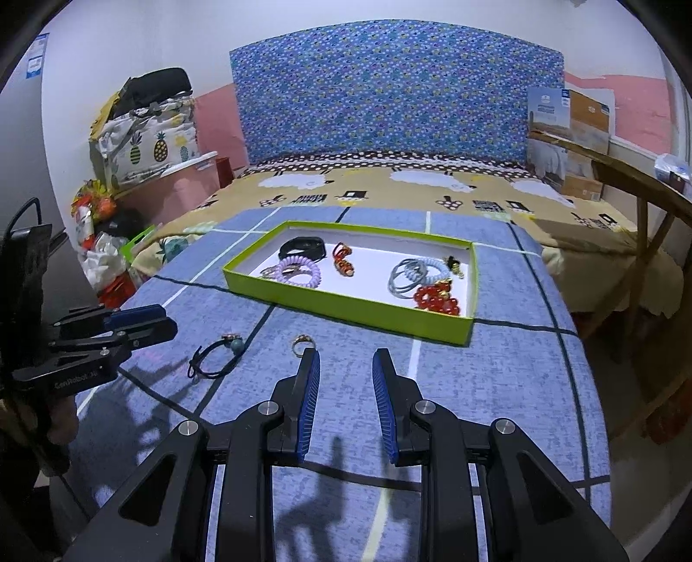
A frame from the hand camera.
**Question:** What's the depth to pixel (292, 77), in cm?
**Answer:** 112.3 cm.

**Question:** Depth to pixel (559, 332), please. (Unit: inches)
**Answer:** 8.4 in.

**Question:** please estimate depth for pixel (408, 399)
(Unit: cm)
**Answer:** 8.4 cm.

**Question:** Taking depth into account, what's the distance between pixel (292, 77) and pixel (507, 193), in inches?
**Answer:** 49.8 in.

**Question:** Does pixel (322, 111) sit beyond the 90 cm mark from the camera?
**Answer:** Yep.

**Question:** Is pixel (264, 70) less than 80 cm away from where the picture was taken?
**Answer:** Nope.

